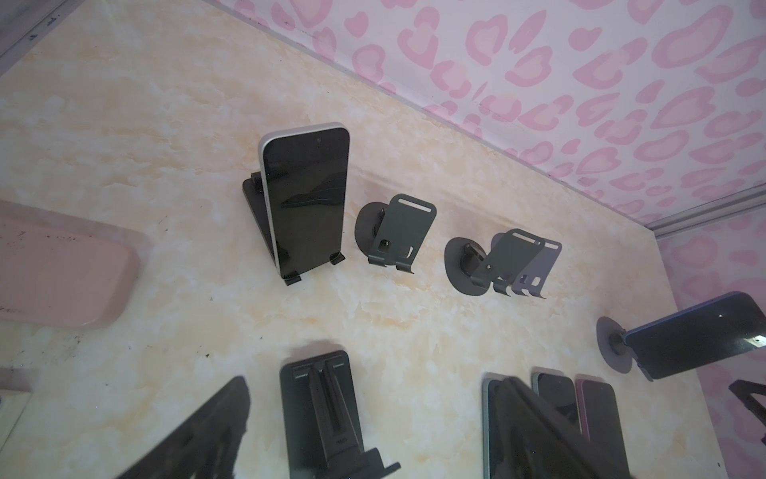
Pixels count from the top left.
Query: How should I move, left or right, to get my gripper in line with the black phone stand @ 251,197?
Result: left
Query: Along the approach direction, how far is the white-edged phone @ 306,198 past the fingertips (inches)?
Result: Estimated 6.2 inches.
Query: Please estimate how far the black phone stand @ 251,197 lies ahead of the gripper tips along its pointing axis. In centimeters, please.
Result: 23.6 centimeters more.
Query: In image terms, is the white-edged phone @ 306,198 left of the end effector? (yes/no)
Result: yes
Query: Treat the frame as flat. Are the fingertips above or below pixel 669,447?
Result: The fingertips appear above pixel 669,447 in the frame.
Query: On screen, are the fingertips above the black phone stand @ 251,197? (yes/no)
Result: No.
